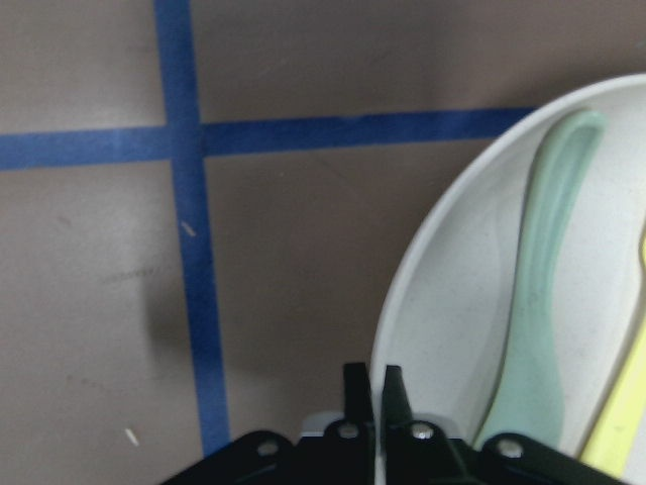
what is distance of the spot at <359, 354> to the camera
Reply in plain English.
Measured from the camera, the spot at <359, 354> is 0.186 m away.
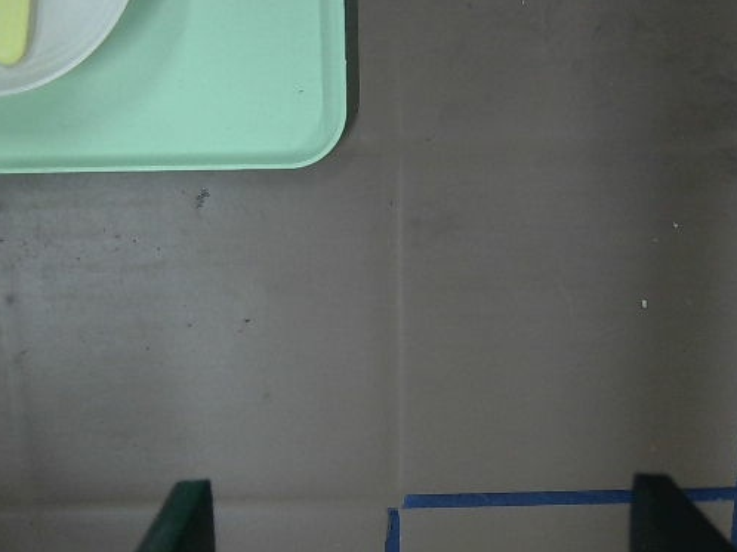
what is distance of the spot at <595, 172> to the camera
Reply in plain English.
Measured from the camera, the spot at <595, 172> is 0.419 m away.
